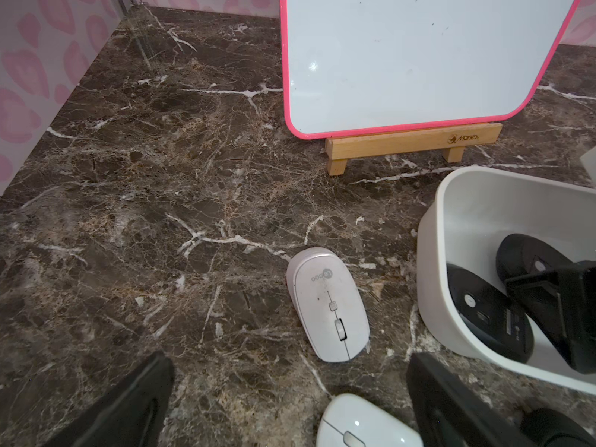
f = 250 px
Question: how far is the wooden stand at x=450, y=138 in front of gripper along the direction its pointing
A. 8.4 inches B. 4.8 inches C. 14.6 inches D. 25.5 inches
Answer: A

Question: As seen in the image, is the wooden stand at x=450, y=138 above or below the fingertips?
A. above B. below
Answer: A

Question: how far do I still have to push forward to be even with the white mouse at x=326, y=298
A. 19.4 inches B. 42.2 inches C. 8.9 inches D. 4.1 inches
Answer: D

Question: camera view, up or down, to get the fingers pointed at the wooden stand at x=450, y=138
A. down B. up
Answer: B

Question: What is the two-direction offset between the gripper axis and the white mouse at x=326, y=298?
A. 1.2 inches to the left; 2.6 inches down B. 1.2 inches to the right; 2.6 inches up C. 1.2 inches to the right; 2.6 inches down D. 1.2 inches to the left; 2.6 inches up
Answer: C

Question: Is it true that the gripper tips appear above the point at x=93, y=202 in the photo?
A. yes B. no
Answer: B

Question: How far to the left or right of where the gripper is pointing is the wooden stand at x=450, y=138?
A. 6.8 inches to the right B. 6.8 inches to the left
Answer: A

